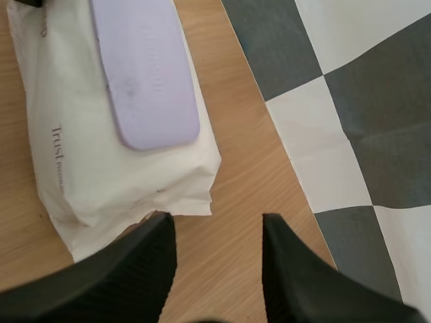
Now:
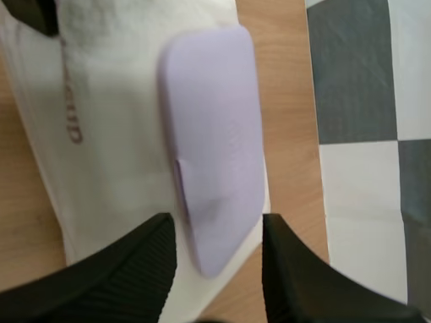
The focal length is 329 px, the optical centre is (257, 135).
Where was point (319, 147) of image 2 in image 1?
[266, 104]
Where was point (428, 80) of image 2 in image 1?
[328, 17]
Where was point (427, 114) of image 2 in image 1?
[336, 45]
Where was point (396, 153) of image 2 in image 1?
[325, 86]
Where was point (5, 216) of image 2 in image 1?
[12, 220]
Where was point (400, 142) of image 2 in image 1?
[325, 76]
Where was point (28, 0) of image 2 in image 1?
on the gripper
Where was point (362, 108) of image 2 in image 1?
[288, 58]
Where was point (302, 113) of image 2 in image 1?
[240, 79]
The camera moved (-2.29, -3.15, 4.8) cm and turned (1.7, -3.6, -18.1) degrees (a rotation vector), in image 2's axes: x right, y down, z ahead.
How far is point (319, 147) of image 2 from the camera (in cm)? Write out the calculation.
Same point in image 1: (266, 104)
Lens distortion: small
Corrected for the turn = (266, 104) rotated by (-1.7, 3.6, 18.1) degrees = (294, 121)
Shift in y = 121 - 147 = -26 px
Pixels from centre = 121 - 135 = -14 px
Depth = (focal length · move down - pixels from centre · move ahead) / shift = (329 · (-3.15) - (-14) · 4.8) / (-26) = (-1036.35 - (-67.2)) / (-26) = -969.15 / (-26) = 37.3 cm
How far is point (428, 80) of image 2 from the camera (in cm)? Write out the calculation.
Same point in image 1: (328, 17)
Lens distortion: small
Corrected for the turn = (328, 17) rotated by (-1.7, 3.6, 18.1) degrees = (381, 57)
Shift in x = 381 - 428 = -47 px
Pixels from centre = 381 - 257 = 124 px
Depth = (focal length · move right - pixels from centre · move ahead) / shift = (329 · (-2.29) - 124 · 4.8) / (-47) = (-753.41 - 595.2) / (-47) = -1348.61 / (-47) = 28.7 cm
